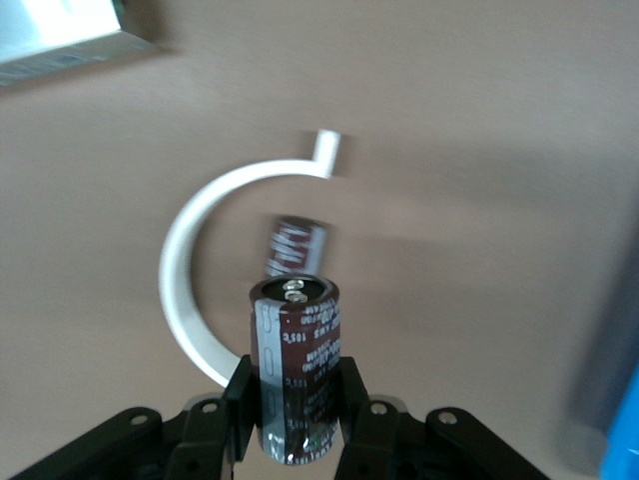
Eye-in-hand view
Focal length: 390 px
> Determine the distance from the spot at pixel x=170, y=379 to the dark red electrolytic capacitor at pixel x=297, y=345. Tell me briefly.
They're about 0.213 meters apart.
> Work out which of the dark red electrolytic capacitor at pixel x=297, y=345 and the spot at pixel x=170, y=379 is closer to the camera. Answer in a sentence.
That would be the dark red electrolytic capacitor at pixel x=297, y=345.
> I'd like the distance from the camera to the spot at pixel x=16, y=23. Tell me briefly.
About 0.186 meters.
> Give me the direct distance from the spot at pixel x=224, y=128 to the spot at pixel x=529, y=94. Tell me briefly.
I get 0.178 meters.
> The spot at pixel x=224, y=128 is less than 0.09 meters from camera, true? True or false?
false
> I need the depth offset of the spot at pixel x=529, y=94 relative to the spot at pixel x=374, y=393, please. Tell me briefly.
My estimate is -0.066 meters.
